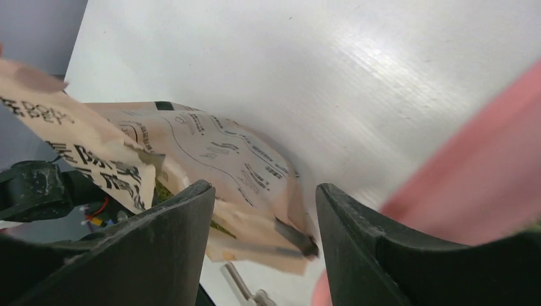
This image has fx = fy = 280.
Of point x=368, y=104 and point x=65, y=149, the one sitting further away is point x=368, y=104.
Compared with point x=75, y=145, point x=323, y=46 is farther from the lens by 11.0 cm.
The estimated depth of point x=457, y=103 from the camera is 23.2 cm.
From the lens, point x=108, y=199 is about 49.5 cm away.
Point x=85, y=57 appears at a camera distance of 51.6 cm.
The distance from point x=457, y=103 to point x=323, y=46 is 13.5 cm.
